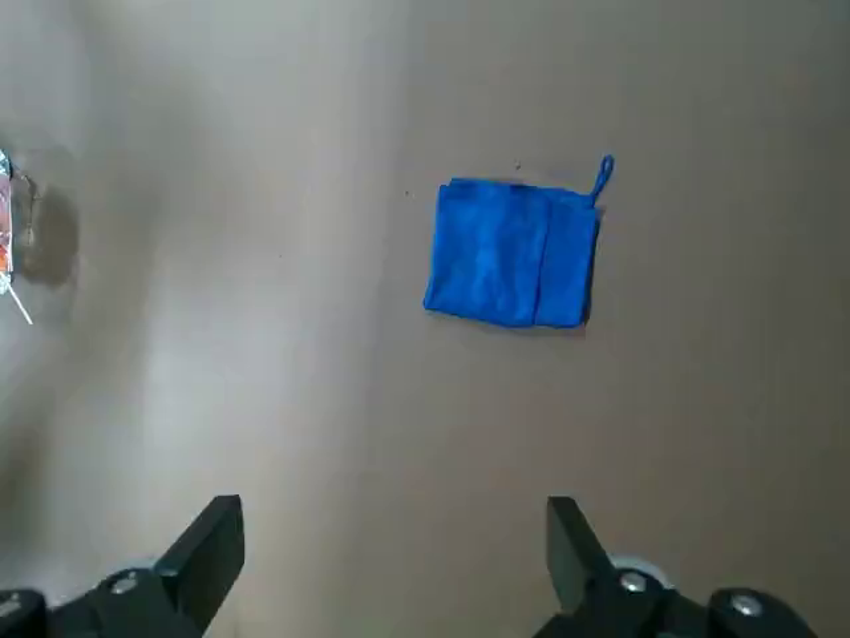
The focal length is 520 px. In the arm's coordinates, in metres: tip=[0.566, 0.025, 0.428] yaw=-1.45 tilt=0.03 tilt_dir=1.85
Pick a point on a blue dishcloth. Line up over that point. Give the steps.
Blue dishcloth: at (511, 259)
Spot straight below the gripper: (431, 324)
Offset right in the picture ≈ 0.087 m
Offset up in the picture ≈ 0.071 m
Picture right, in the arm's axes = (cos(yaw), sin(yaw)) = (cos(-1.45), sin(-1.45)) = (0.121, -0.993)
Picture up, in the arm's axes = (-sin(yaw), cos(yaw)) = (0.993, 0.121)
Move = offset right × picture right + offset up × picture up = 0.087 × (0.121, -0.993) + 0.071 × (0.993, 0.121) = (0.081, -0.078) m
Goal = tip + move = (0.566, 0.025) + (0.081, -0.078) = (0.647, -0.053) m
Length of the move = √(0.081² + (-0.078)²) = 0.112 m
Lined up before the move (within 0.02 m)? 0.112 ≥ 0.02, so no
